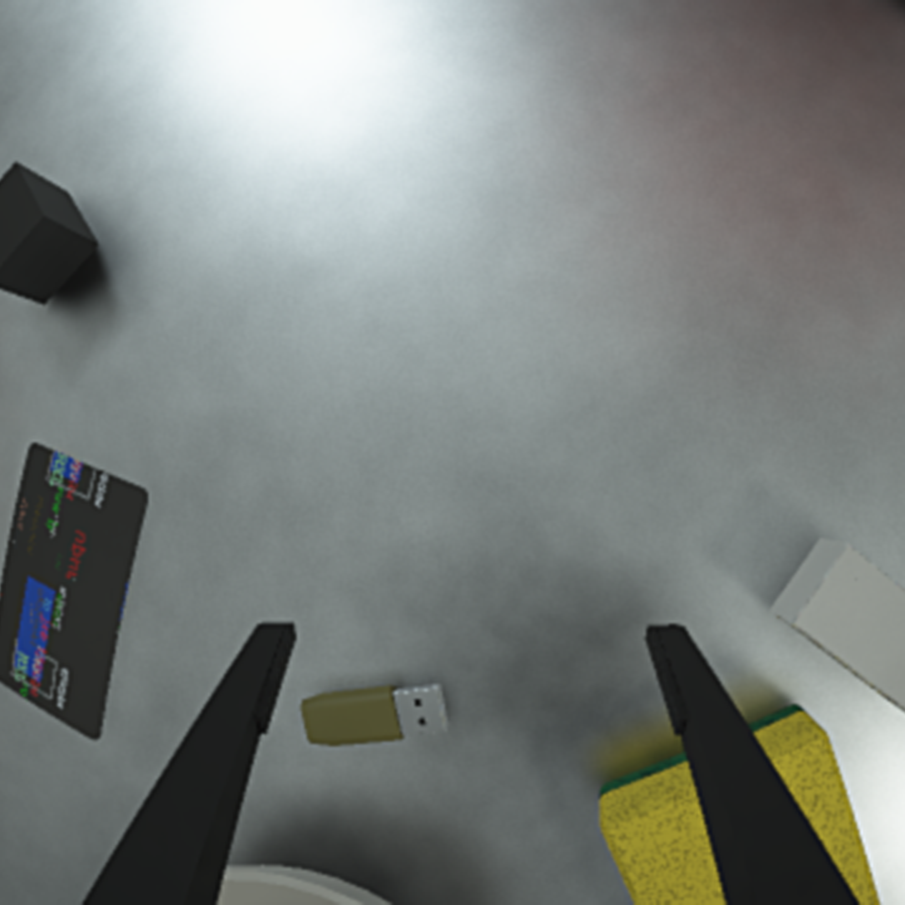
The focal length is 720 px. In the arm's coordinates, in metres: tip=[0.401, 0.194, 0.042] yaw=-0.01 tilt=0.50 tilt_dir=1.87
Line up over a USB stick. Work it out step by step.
USB stick: pixel (373, 715)
Going straight down, the gripper lands at: (495, 606)
Offset right in the image ≈ -0.031 m
Offset up in the image ≈ -0.028 m
Image right, in the arm's axes = (cos(yaw), sin(yaw)) = (cos(-0.01), sin(-0.01)) = (1.000, -0.010)
Image up, in the arm's axes = (-sin(yaw), cos(yaw)) = (0.010, 1.000)
Move = offset right × image right + offset up × image up = -0.031 × (1.000, -0.010) + (-0.028) × (0.010, 1.000) = (-0.031, -0.028) m
Goal = tip + move = (0.401, 0.194) + (-0.031, -0.028) = (0.370, 0.166) m
Distance to move = √((-0.031)² + (-0.028)²) = 0.042 m
Lined up before moving (within 0.02 m)? 0.042 ≥ 0.02, so no
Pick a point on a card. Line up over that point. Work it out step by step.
Card: pixel (66, 586)
Going straight down, the gripper lands at: (495, 606)
Offset right in the image ≈ -0.138 m
Offset up in the image ≈ -0.003 m
Image right, in the arm's axes = (cos(yaw), sin(yaw)) = (cos(-0.01), sin(-0.01)) = (1.000, -0.010)
Image up, in the arm's axes = (-sin(yaw), cos(yaw)) = (0.010, 1.000)
Move = offset right × image right + offset up × image up = -0.138 × (1.000, -0.010) + (-0.003) × (0.010, 1.000) = (-0.138, -0.002) m
Goal = tip + move = (0.401, 0.194) + (-0.138, -0.002) = (0.263, 0.192) m
Distance to move = √((-0.138)² + (-0.002)²) = 0.138 m
Lined up before moving (within 0.02 m)? 0.138 ≥ 0.02, so no
